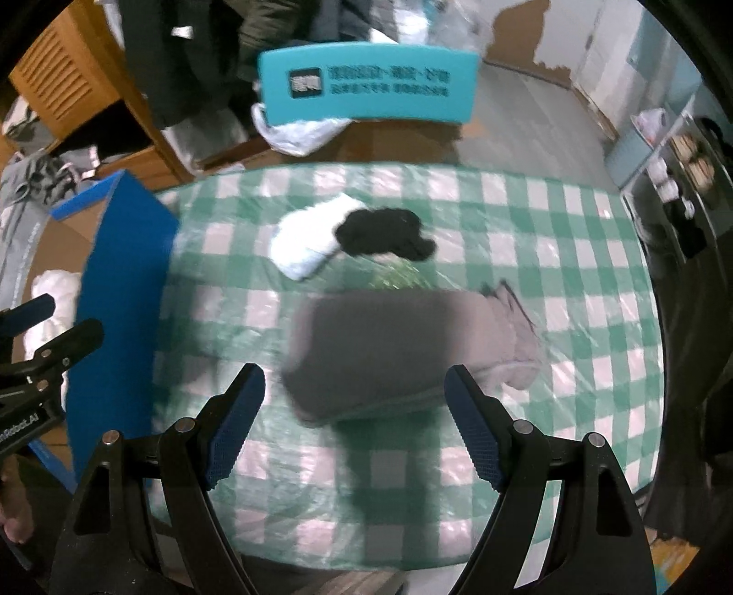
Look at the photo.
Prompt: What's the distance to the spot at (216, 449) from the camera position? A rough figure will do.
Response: 7 cm

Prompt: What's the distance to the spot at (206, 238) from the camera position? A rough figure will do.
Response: 27 cm

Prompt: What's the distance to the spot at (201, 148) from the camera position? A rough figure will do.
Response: 62 cm

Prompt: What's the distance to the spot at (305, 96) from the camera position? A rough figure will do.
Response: 36 cm

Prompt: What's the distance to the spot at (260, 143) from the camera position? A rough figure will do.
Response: 66 cm

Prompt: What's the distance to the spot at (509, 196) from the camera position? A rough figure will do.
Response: 27 cm

